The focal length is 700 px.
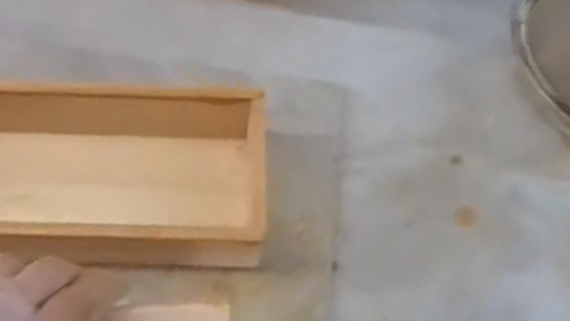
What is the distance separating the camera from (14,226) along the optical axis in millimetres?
388

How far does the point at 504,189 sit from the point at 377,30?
0.494 feet

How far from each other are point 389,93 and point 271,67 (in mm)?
91

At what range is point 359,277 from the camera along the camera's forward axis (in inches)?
18.84

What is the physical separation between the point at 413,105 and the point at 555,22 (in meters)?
0.118

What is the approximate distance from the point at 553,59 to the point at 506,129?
60 mm

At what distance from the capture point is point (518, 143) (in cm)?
53.6

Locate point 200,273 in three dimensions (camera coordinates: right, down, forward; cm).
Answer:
(-5.5, 7.3, 45.4)

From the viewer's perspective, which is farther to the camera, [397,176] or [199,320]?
[397,176]

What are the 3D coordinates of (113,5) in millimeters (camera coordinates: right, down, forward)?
(-133, -121, 527)

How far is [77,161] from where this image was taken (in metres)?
0.478

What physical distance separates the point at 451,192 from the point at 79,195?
263 millimetres

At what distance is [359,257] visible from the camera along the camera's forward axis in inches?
19.08

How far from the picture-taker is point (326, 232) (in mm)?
486

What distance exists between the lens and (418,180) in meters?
0.518

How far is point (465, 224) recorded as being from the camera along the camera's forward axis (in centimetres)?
50.9

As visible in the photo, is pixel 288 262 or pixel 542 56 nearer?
pixel 288 262

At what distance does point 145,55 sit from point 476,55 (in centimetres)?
25.6

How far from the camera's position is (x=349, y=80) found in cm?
53.5

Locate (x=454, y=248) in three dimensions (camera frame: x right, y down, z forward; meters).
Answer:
(0.116, 0.060, 0.502)

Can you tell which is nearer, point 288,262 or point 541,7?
point 288,262

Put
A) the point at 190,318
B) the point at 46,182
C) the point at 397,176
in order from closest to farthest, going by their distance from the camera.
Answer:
the point at 190,318
the point at 46,182
the point at 397,176

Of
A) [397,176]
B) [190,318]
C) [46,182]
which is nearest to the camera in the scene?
[190,318]
